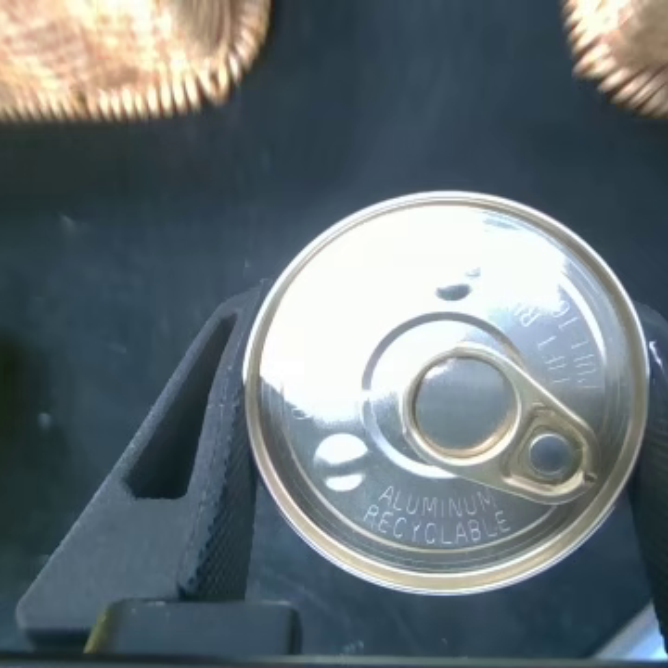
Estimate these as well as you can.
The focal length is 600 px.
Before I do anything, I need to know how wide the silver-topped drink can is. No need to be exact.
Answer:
7 cm.
